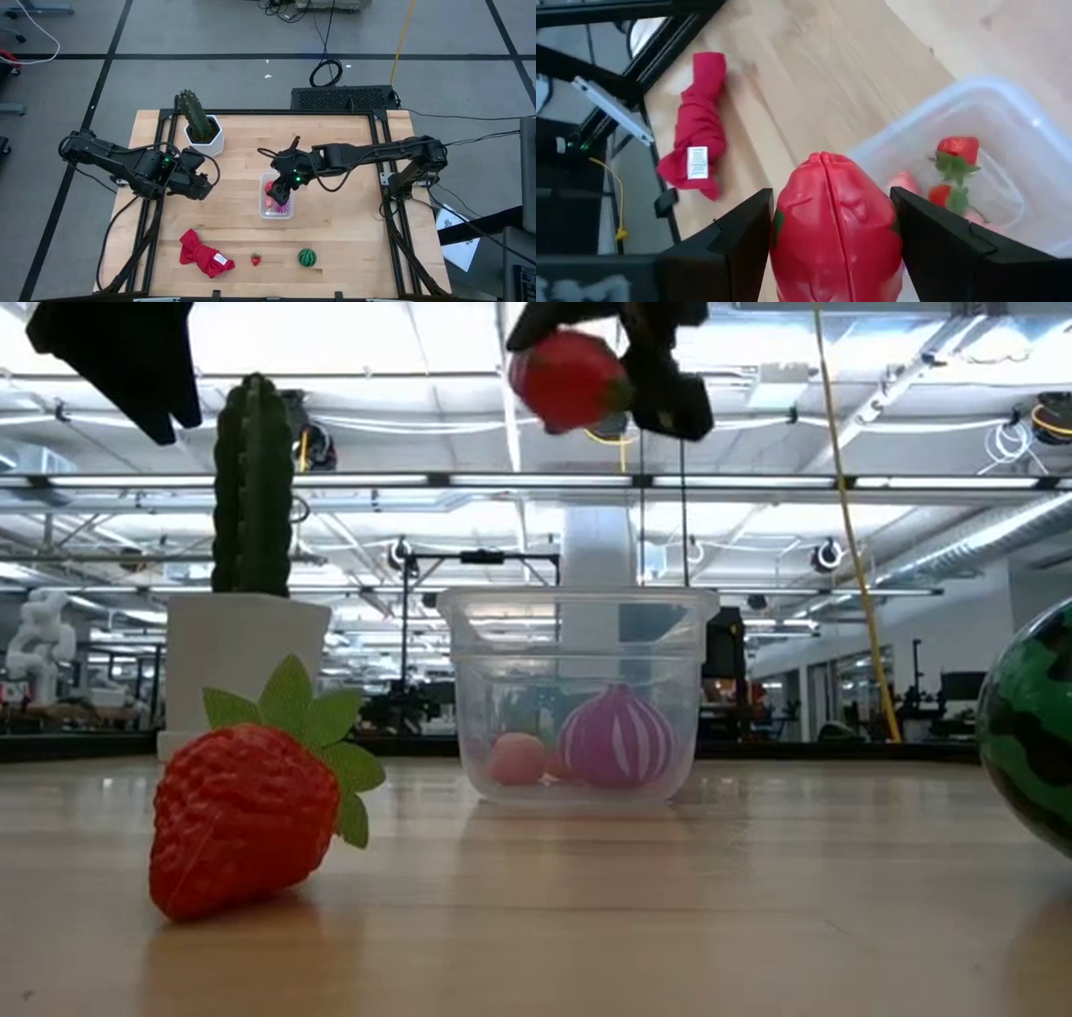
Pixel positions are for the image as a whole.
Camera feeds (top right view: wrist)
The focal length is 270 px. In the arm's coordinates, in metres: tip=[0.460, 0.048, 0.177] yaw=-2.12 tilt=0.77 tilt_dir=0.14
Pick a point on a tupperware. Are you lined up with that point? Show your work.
Tupperware: at (1005, 119)
Spot straight below the gripper: (830, 197)
Offset right in the picture ≈ 0.073 m
Offset up in the picture ≈ 0.054 m
Picture right, in the arm's axes = (cos(yaw), sin(yaw)) = (cos(-2.12), sin(-2.12)) = (-0.522, -0.853)
Picture up, in the arm's axes = (-sin(yaw), cos(yaw)) = (0.853, -0.522)
Move = offset right × picture right + offset up × picture up = 0.073 × (-0.522, -0.853) + 0.054 × (0.853, -0.522) = (0.008, -0.090) m
New position = tip + move = (0.460, 0.048) + (0.008, -0.090) = (0.468, -0.042) m
Distance to move = √(0.008² + (-0.090)²) = 0.090 m
Lined up (within 0.02 m)? 0.090 ≥ 0.02, so no
